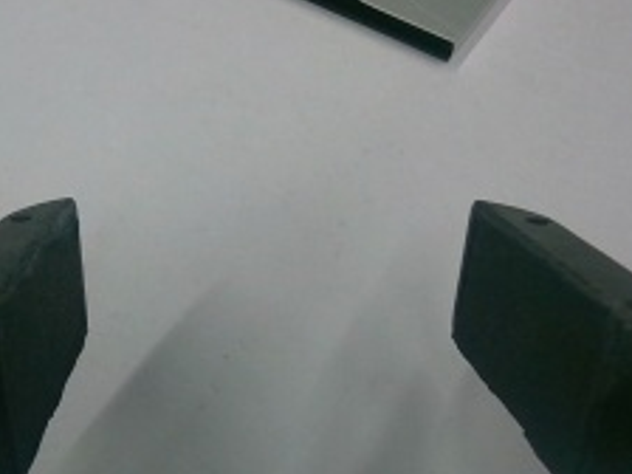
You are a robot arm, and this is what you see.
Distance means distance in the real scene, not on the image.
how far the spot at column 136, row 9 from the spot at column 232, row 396 115 mm
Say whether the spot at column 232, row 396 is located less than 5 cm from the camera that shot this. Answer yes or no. No
